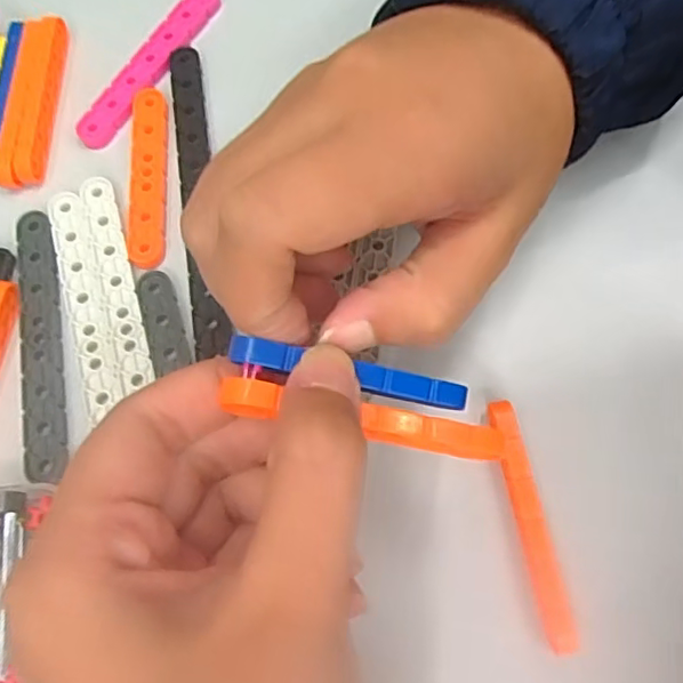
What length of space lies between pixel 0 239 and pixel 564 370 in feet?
0.68

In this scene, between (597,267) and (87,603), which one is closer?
(87,603)

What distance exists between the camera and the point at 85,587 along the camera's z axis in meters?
0.12

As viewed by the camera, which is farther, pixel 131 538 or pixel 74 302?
pixel 74 302

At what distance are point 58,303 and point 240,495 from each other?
10.8cm

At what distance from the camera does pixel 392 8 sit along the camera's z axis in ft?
0.62

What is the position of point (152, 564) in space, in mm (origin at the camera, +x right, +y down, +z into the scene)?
(-38, 45, 134)

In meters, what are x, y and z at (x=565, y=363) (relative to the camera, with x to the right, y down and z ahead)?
(0.075, 0.007, 0.223)

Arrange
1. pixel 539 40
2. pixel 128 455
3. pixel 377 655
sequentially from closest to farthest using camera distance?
pixel 128 455
pixel 539 40
pixel 377 655

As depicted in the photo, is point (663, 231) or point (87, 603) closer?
point (87, 603)

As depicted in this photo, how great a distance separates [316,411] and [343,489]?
1.7 cm

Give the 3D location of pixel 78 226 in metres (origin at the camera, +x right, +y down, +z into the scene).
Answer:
(-0.096, -0.042, 0.241)

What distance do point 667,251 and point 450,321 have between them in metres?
0.13

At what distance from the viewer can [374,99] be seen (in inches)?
5.48

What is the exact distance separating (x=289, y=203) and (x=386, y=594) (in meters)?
0.13

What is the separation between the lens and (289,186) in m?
0.13

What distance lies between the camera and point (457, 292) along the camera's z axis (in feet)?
0.51

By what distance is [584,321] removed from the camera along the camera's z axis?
9.00 inches

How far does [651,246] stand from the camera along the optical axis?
0.24 m

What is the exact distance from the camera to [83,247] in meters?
0.24

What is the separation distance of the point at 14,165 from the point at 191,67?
7.8 cm

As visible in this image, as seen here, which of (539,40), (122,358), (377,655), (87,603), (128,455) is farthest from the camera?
(122,358)

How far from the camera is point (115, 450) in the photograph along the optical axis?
143 millimetres
